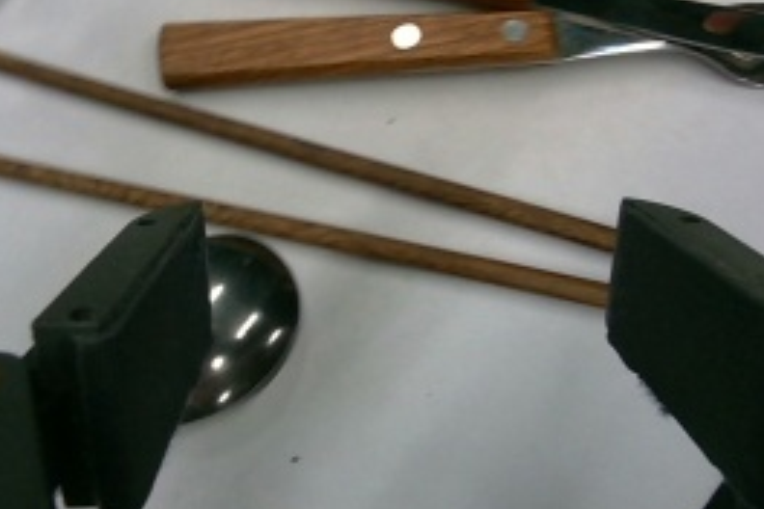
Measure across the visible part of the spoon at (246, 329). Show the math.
Actual size ≈ 3.7 cm
Opposite edges: (236, 399), (259, 244)
Size in pixels = √((259 − 236)² + (399 − 244)²) = 157 px
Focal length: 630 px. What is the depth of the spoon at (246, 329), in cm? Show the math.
Distance from the camera = focal length × actual size ÷ size in pixels = 630 × 3.7 ÷ 157 = 14.8 cm
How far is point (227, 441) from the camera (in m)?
0.148
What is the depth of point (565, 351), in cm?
15.5
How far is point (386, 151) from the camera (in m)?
0.162
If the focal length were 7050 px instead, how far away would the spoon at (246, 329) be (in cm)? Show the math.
Distance from the camera = focal length × actual size ÷ size in pixels = 7050 × 3.7 ÷ 157 = 166.1 cm
